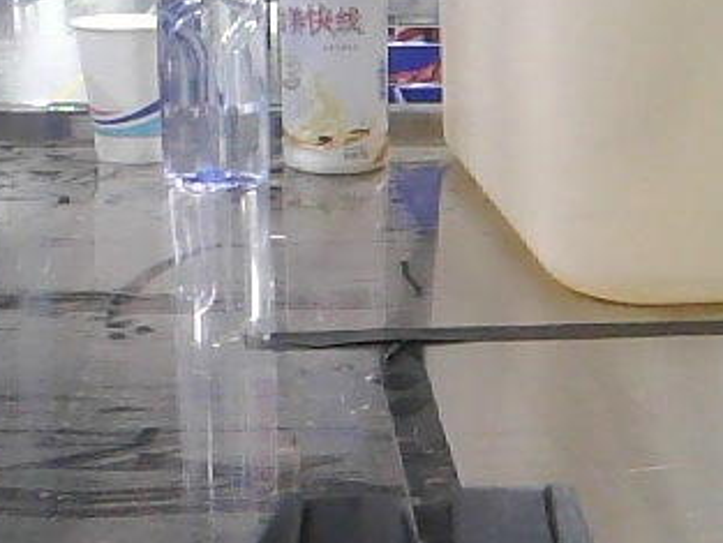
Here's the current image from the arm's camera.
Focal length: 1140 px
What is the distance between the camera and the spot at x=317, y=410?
I'd estimate 37.8cm.
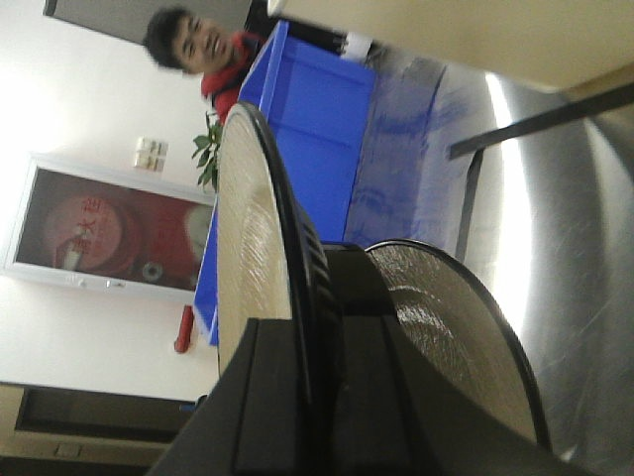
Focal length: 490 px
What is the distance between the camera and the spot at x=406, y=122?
I'd estimate 65.9cm.
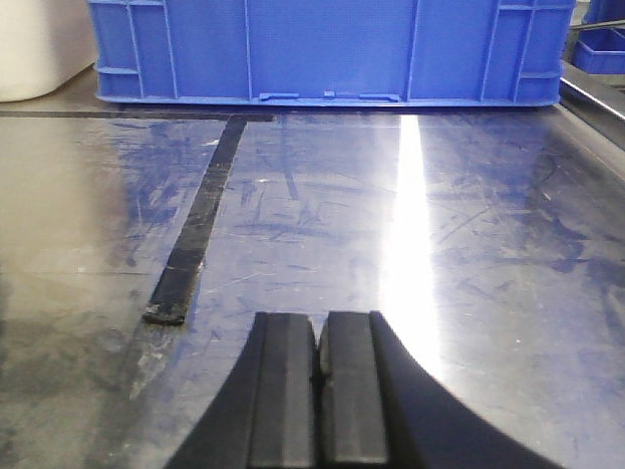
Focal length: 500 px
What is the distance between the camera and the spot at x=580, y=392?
I'd estimate 19.2cm.
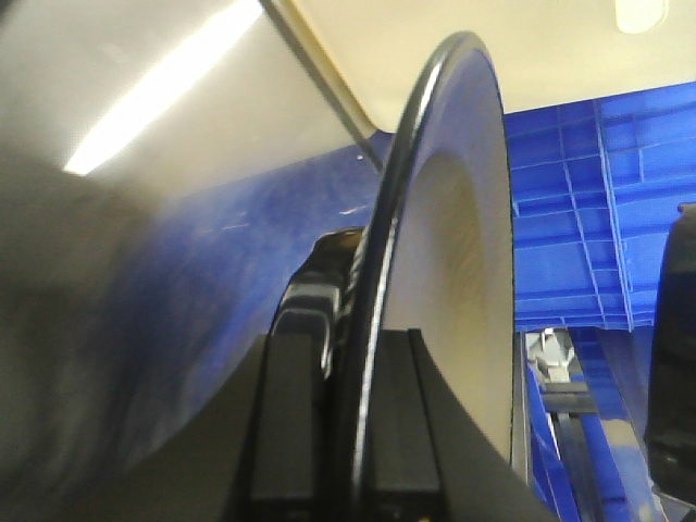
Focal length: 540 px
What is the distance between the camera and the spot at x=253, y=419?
I'd estimate 8.1cm.
